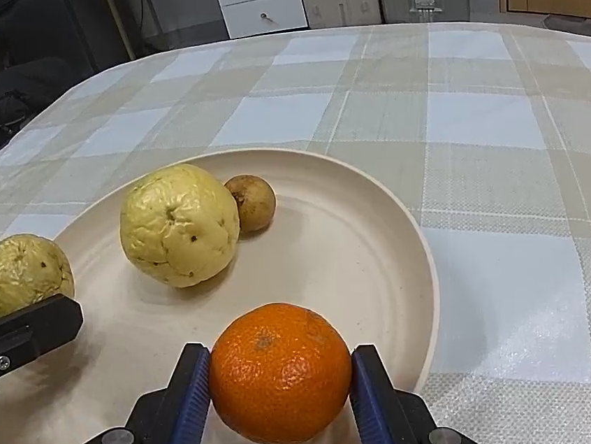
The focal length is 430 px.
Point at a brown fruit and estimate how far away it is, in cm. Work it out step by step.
Position in the image: (253, 195)
Opposite edges: (245, 174), (263, 229)
Size in pixels = sqrt((263 - 245)^2 + (229 - 174)^2) = 58 px
Real size: about 2.8 cm
Depth = focal length * real size / size in pixels = 430 * 2.8 / 58 = 20.8 cm
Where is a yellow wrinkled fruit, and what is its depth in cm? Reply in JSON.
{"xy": [179, 220], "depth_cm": 16.1}
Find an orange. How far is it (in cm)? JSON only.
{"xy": [280, 375], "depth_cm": 10.3}
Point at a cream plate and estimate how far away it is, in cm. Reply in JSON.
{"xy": [342, 252], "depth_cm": 18.8}
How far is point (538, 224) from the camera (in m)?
0.181
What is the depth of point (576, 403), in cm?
12.0
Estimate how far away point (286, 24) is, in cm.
181.2
